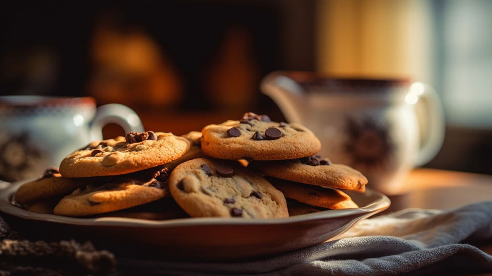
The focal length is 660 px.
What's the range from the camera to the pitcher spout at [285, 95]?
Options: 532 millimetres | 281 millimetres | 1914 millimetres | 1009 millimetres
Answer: 532 millimetres
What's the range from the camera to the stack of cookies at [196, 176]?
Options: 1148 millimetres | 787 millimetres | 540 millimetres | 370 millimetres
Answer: 370 millimetres
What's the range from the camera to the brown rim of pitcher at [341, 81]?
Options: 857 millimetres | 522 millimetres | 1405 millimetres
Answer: 522 millimetres
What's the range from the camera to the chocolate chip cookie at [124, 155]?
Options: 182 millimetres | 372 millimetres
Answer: 372 millimetres
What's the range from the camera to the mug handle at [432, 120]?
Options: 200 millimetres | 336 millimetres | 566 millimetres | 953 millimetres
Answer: 566 millimetres
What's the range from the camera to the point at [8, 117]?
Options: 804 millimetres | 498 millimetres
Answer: 498 millimetres
